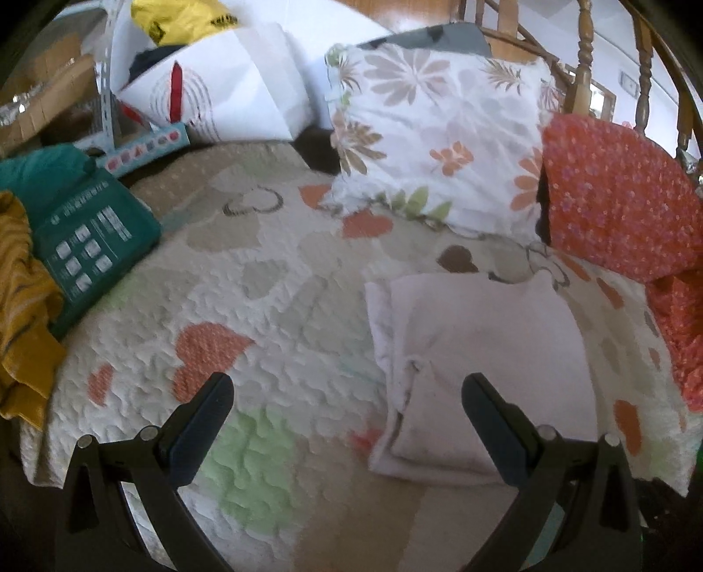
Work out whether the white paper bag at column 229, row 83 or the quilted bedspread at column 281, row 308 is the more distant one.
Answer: Out of the white paper bag at column 229, row 83 and the quilted bedspread at column 281, row 308, the one further from the camera is the white paper bag.
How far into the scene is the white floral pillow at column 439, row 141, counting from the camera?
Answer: In this image, the depth of the white floral pillow at column 439, row 141 is roughly 40.7 cm.
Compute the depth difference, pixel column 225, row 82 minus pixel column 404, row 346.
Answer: The depth gap between pixel column 404, row 346 and the farther pixel column 225, row 82 is 16.3 cm.
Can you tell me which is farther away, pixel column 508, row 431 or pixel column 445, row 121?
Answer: Of the pair pixel column 508, row 431 and pixel column 445, row 121, the one farther out is pixel column 445, row 121.
